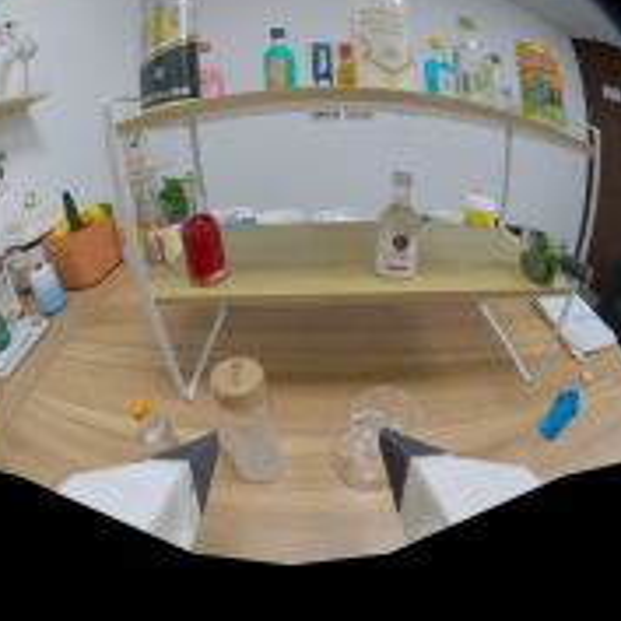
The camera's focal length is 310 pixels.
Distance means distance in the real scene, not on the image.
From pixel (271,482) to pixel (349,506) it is 3.2 in.
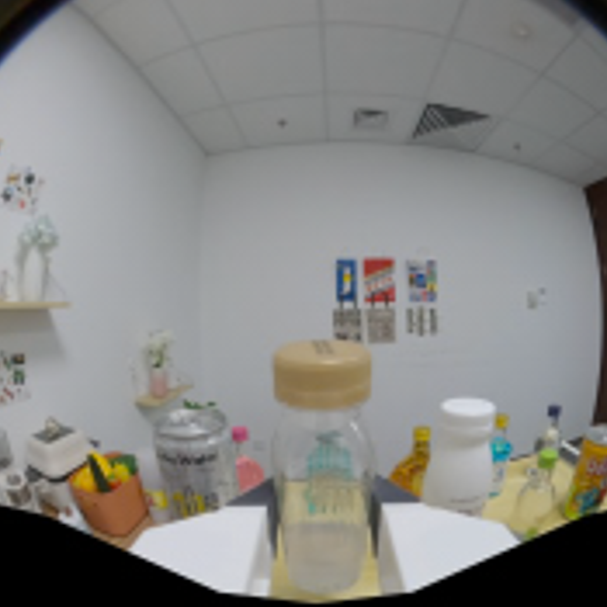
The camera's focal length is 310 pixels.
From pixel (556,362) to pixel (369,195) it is 80.3 in.
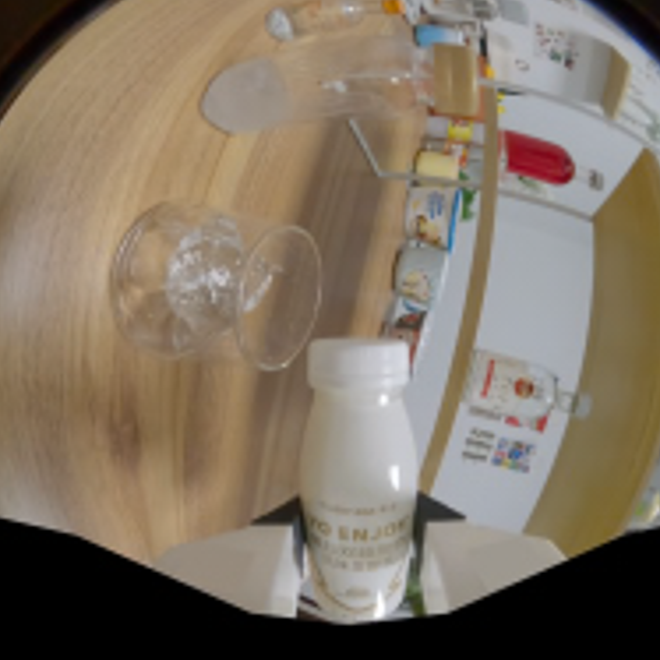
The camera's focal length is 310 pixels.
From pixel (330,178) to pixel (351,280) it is 5.9 in.
